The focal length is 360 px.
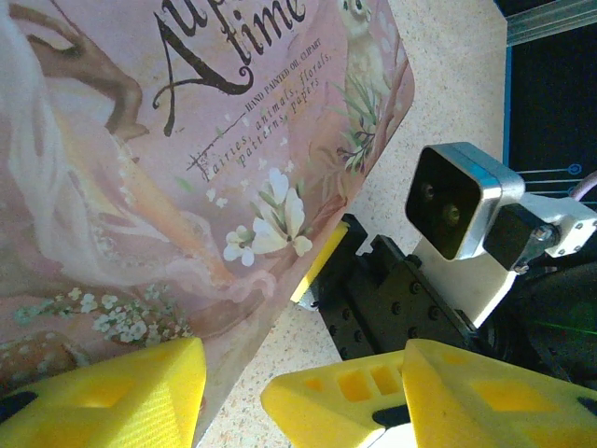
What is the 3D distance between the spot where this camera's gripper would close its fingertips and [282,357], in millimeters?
160

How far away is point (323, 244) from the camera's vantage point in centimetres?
13.9

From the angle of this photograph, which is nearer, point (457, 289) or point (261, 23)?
point (261, 23)

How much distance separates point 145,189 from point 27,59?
0.113 ft

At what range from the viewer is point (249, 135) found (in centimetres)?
11.3

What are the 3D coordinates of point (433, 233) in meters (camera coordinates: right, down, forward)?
(0.062, 0.005, 0.166)

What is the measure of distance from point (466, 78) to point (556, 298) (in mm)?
377

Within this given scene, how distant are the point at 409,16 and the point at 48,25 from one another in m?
0.37

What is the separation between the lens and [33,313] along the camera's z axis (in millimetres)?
74

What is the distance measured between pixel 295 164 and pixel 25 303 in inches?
3.37

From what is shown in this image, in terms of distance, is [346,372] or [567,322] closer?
[346,372]

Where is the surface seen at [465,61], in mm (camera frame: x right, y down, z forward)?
(218, -211, 469)

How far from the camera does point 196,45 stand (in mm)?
99

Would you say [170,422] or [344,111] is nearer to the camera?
[170,422]

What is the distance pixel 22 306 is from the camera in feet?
0.24

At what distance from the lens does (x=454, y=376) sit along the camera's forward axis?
0.226 feet

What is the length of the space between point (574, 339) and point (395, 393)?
11.5 centimetres

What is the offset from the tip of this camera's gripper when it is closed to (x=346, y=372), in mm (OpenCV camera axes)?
(16, 19, 35)

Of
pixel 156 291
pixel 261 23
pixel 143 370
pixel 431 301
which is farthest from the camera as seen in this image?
pixel 431 301

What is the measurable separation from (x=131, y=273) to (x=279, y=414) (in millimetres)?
72

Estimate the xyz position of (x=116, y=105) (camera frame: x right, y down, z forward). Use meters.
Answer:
(-0.043, -0.028, 0.085)

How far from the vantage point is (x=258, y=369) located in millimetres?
229

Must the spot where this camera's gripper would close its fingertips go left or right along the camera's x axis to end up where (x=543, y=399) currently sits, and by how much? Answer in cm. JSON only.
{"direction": "right", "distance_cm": 4.1}

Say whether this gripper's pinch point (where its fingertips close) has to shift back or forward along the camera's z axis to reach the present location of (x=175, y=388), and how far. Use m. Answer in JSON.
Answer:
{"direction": "back", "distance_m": 0.018}

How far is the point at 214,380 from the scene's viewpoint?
4.13 inches

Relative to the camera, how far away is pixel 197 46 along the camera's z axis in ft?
0.33

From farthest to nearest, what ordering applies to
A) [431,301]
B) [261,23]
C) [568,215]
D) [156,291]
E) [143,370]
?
[431,301] → [568,215] → [261,23] → [156,291] → [143,370]
